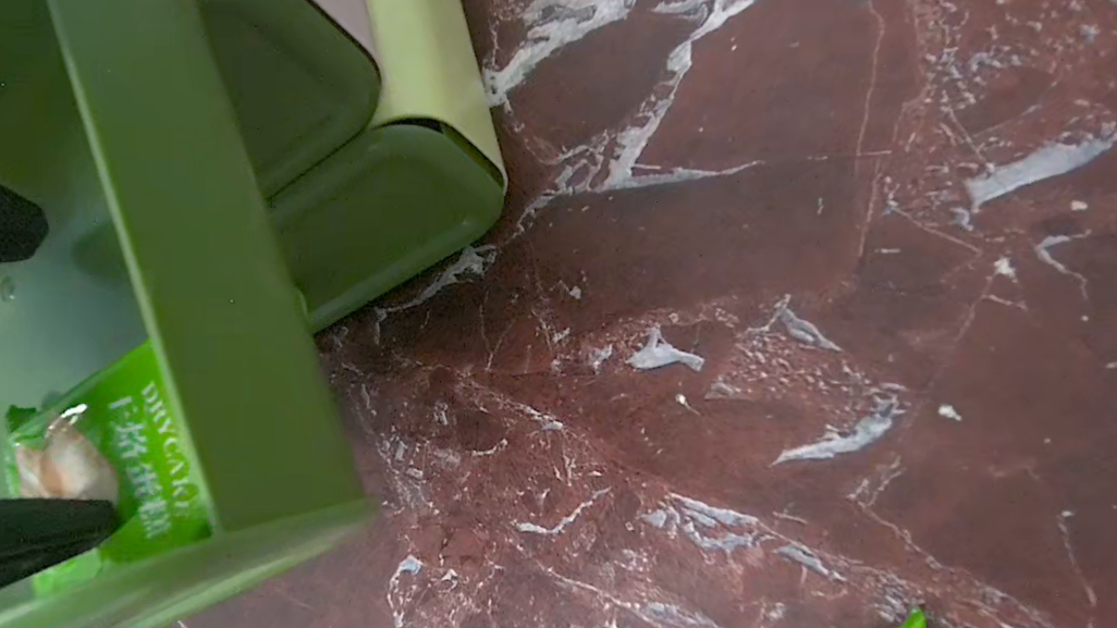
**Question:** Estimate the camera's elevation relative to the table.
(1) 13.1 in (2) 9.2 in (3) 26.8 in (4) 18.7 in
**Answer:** 2

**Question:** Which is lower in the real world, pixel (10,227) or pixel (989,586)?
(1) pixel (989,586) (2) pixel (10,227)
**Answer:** 1

